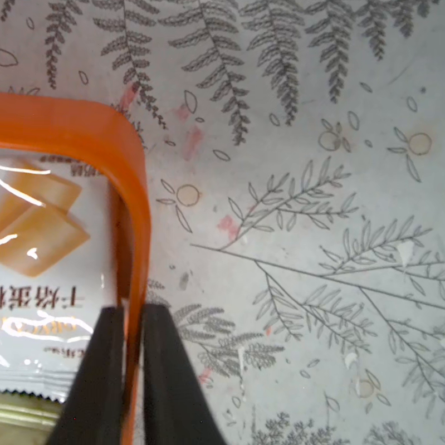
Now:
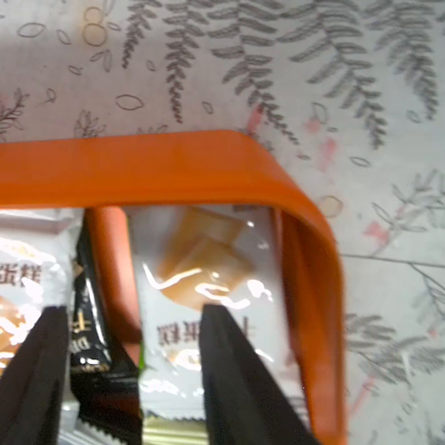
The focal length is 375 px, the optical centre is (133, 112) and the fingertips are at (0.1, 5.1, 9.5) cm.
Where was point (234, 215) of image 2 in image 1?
[72, 179]
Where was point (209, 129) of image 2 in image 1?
[82, 99]
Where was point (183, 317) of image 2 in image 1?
[10, 281]
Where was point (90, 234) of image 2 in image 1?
out of view
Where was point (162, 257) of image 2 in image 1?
out of view
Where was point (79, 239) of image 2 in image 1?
out of view
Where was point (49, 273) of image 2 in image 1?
out of view
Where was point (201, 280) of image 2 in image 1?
[33, 244]
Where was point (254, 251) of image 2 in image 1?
[90, 220]
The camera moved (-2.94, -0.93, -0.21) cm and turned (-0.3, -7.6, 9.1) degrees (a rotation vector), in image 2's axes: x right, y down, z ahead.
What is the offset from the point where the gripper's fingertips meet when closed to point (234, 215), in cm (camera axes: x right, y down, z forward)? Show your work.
Same point in image 1: (72, 179)
Lens distortion: small
With the camera's turn undone = (72, 179) rotated by (0.3, 7.6, -9.1) degrees = (133, 181)
Shift in x = 133 - 234 = -101 px
Pixels from centre = 133 - 133 = 0 px
Depth = (focal length * move right - pixels from centre * move ahead) / shift = (375 * (-2.94) - 0 * (-0.21)) / (-101) = (-1102.5 - 0) / (-101) = -1102.5 / (-101) = 10.9 cm
Right of the camera ~ 3.0 cm
Down from the camera ~ 2.8 cm
Offset = (right, down, depth) - fingertips = (3.0, 2.8, 10.9) - (0.1, 5.1, 9.5) = (2.9, -2.3, 1.4) cm
Would the fingertips close on that exact spot? no
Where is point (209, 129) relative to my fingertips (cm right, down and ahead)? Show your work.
Same point in image 1: (82, 99)
Lens distortion: small
With the camera's turn undone = (82, 99) rotated by (0.3, 7.6, -9.1) degrees = (130, 101)
Shift in x = 130 - 209 = -79 px
Pixels from centre = 130 - 133 = -3 px
Depth = (focal length * move right - pixels from centre * move ahead) / shift = (375 * (-2.94) - (-3) * (-0.21)) / (-79) = (-1102.5 - 0.63) / (-79) = -1103.13 / (-79) = 14.0 cm
Right of the camera = (x - centre x) * depth / focal length = (209 - 133) * 14.0 / 375 = 2.8 cm
Down from the camera = (y - centre y) * depth / focal length = (129 - 112) * 14.0 / 375 = 0.6 cm
Offset = (right, down, depth) - fingertips = (2.8, 0.6, 14.0) - (0.1, 5.1, 9.5) = (2.7, -4.5, 4.5) cm
Would the fingertips close on that exact spot? no
